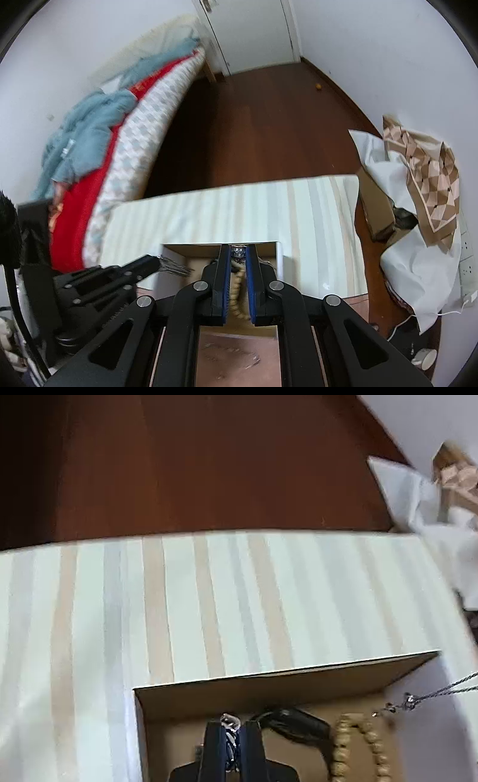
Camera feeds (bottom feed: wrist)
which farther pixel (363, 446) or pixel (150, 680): Pixel (363, 446)
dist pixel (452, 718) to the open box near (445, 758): 0.027 meters
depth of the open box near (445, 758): 0.194 meters
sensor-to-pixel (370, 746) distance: 0.237 meters
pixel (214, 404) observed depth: 1.179 meters
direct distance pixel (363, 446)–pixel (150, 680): 1.213 meters
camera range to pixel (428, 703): 0.213 meters
